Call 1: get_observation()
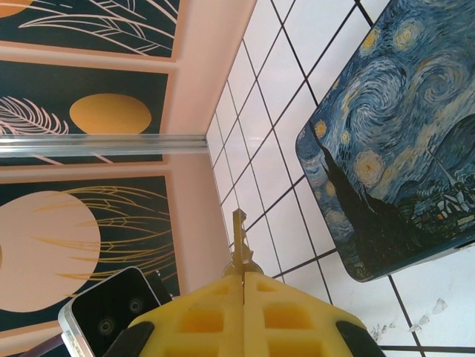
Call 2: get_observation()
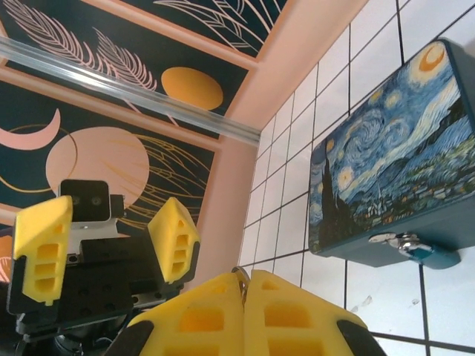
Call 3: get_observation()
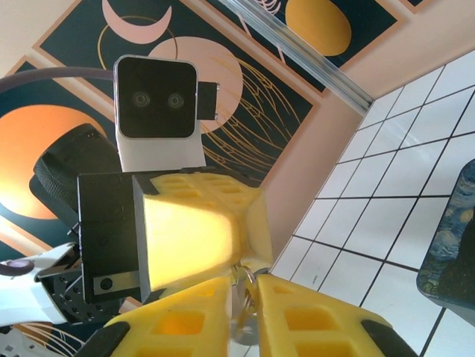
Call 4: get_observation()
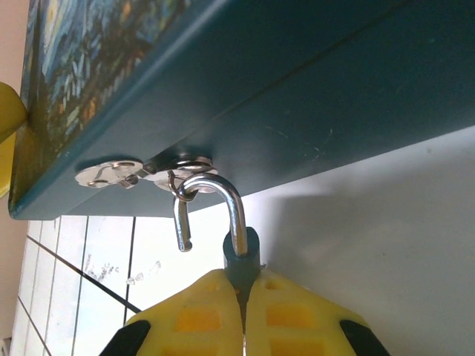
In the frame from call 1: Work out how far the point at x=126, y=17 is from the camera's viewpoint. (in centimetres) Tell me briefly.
It's roughly 48.9 cm from the lens.
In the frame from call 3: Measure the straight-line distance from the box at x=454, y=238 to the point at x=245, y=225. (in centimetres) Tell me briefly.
20.7 cm or so.
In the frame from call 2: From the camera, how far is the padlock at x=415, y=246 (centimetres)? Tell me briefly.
The depth is 22.1 cm.
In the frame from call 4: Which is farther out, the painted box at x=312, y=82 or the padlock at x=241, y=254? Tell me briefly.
the padlock
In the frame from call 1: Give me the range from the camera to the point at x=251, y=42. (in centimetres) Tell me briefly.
49.3 cm.
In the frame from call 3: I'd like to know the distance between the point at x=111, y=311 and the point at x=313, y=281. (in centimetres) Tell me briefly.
Best guess: 33.7 cm.
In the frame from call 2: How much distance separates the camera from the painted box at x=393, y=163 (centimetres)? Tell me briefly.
About 21.5 cm.
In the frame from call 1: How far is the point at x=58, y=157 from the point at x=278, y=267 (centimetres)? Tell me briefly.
My estimate is 59.9 cm.
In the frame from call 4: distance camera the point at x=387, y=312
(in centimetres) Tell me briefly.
Estimated at 8.1 cm.
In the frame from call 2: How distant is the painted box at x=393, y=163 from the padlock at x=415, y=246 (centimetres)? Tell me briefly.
About 6.6 cm.
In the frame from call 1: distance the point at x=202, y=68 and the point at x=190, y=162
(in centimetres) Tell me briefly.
I'd say 28.3 cm.
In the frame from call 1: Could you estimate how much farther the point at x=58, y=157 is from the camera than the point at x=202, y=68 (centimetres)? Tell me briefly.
The point at x=58, y=157 is 9.8 cm farther back.
